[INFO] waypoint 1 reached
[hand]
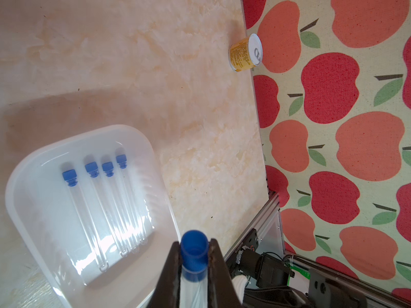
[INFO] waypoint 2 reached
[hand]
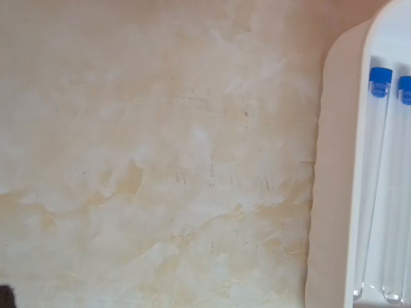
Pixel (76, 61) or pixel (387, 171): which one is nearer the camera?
Pixel (76, 61)
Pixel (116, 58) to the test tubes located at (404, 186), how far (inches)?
9.5 inches
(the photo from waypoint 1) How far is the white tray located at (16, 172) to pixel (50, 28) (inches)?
7.3 inches
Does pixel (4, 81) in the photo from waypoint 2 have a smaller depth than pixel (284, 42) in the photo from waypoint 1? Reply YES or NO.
YES
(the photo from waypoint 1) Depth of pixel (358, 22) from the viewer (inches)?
18.1 inches
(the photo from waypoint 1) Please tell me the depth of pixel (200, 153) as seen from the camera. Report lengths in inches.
16.7 inches
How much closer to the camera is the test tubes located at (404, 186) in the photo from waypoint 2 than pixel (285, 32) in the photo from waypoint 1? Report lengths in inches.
9.5 inches
